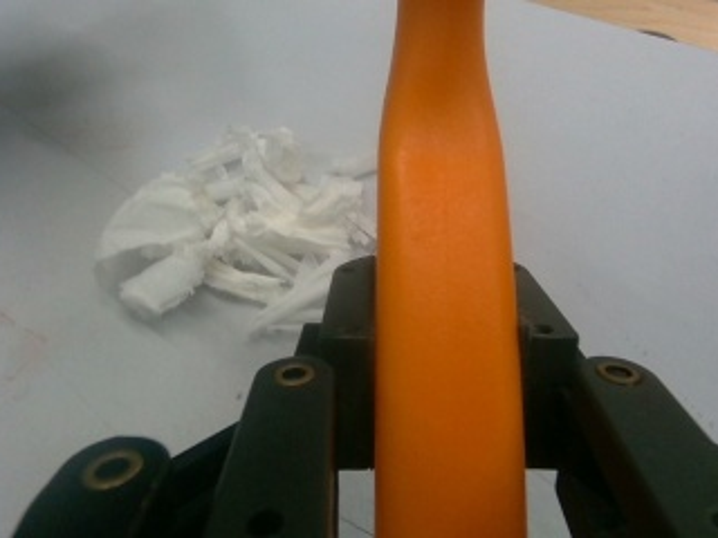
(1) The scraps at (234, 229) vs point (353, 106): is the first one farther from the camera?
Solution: nope
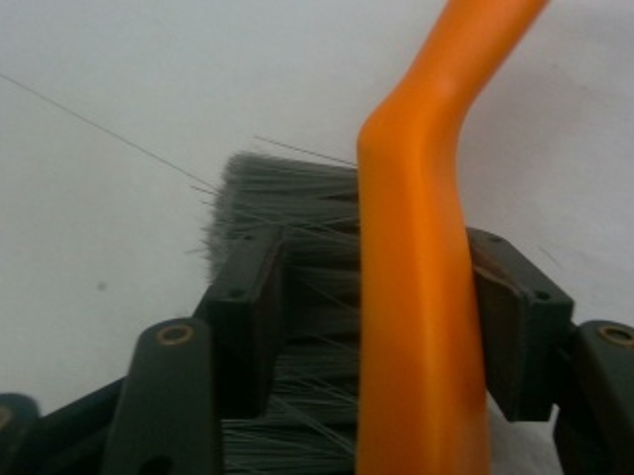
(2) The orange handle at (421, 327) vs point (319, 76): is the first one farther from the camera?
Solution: nope
